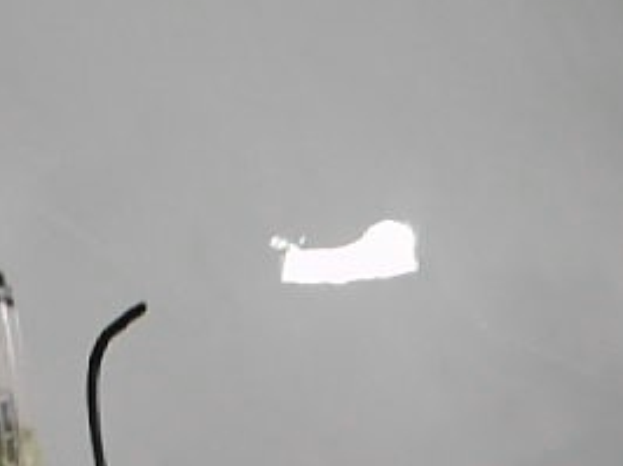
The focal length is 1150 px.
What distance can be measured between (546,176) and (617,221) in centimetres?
4.9

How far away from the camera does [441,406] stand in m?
0.374

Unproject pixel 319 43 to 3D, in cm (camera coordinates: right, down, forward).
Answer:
(0.3, -6.7, 41.5)

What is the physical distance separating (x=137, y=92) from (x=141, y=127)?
0.012 meters

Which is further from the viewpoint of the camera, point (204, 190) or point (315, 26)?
point (315, 26)

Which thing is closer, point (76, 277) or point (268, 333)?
point (76, 277)

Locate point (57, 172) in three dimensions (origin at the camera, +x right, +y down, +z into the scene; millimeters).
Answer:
(-67, -16, 307)

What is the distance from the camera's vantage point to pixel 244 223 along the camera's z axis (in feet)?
1.143

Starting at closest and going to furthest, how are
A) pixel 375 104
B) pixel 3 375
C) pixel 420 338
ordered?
1. pixel 3 375
2. pixel 420 338
3. pixel 375 104

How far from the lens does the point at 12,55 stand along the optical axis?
31.4 centimetres

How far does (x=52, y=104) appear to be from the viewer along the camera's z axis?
1.039 feet

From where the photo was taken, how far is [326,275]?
14.34 inches

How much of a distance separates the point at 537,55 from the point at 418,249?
0.541 feet

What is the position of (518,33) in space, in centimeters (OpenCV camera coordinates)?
(9.3, -8.9, 52.6)

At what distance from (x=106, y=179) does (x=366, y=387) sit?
10.2 centimetres

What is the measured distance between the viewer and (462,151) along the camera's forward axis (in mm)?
451

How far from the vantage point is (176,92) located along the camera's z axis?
0.353m

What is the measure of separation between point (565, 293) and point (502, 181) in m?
0.051

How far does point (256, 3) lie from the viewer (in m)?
0.400

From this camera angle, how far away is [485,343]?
40.7 centimetres

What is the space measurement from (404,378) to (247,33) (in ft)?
0.411

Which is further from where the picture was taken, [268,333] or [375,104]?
[375,104]

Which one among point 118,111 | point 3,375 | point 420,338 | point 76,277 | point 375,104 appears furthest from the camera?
point 375,104
